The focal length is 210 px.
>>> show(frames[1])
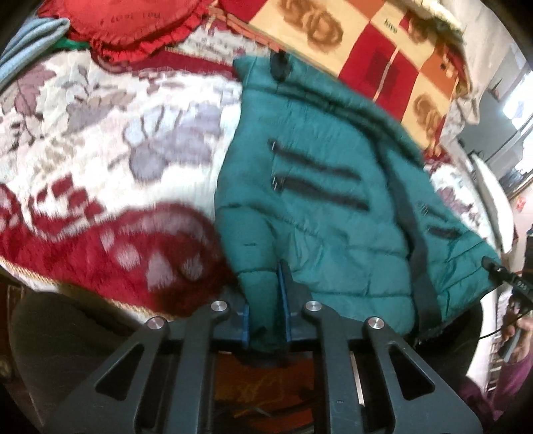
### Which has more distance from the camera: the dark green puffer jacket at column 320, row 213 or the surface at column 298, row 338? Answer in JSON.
{"value": "dark green puffer jacket at column 320, row 213"}

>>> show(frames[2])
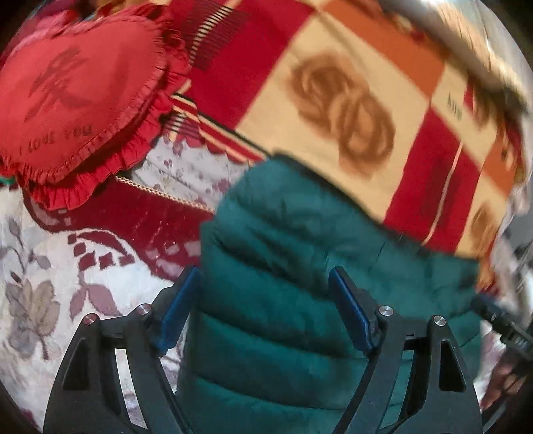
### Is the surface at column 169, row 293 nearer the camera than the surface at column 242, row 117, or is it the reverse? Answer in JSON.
{"value": "surface at column 169, row 293"}

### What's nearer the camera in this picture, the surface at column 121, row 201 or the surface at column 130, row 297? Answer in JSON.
{"value": "surface at column 130, row 297"}

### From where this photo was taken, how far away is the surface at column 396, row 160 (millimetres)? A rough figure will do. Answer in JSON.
{"value_mm": 286}

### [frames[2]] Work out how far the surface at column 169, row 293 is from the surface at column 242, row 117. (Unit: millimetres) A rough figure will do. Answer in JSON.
{"value_mm": 252}

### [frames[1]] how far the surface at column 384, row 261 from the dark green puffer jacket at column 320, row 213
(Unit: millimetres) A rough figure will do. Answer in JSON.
{"value_mm": 82}

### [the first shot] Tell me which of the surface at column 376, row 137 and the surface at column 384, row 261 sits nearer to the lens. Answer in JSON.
{"value": "surface at column 384, row 261"}

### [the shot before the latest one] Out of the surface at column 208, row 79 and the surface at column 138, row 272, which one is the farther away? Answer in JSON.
{"value": "surface at column 208, row 79"}

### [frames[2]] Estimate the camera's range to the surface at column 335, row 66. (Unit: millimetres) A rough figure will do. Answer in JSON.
{"value_mm": 243}

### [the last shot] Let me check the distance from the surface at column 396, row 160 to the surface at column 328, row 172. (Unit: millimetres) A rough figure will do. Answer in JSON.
{"value_mm": 134}

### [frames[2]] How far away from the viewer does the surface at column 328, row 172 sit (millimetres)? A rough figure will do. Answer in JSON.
{"value_mm": 288}

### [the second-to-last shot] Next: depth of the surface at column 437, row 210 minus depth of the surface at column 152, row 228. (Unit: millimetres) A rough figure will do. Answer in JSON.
{"value_mm": 143}

